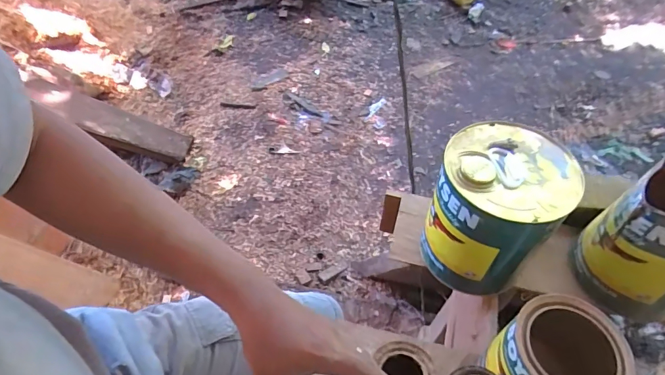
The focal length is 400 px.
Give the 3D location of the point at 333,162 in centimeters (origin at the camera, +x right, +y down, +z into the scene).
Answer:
(0.4, -10.9, 178.3)

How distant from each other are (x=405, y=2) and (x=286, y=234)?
1560mm

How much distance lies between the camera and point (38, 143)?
1.070ft

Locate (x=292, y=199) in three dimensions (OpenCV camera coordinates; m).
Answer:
(-0.167, 0.051, 1.688)

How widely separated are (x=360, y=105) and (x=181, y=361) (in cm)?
166.4

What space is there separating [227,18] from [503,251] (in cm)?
216.9

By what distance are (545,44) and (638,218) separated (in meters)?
1.966

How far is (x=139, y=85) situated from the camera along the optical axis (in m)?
2.003

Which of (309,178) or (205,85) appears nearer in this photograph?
(309,178)

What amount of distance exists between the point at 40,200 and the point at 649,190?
0.621m

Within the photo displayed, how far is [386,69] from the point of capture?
210.7 centimetres

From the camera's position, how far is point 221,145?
6.123ft

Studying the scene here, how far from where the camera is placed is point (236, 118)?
193.0 centimetres

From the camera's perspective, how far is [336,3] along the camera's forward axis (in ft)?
7.784

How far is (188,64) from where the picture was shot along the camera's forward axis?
2.101 meters

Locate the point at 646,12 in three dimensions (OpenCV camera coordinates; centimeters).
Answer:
(169.3, -94.5, 217.0)

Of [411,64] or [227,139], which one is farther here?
[411,64]

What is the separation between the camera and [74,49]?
1.906 meters

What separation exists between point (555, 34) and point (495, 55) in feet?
1.311

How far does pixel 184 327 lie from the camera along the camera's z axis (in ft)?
1.549

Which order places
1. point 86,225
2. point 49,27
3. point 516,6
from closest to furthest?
1. point 86,225
2. point 49,27
3. point 516,6

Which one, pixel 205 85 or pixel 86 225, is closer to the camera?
pixel 86 225

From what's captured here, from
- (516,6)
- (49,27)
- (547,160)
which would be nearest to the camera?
(547,160)
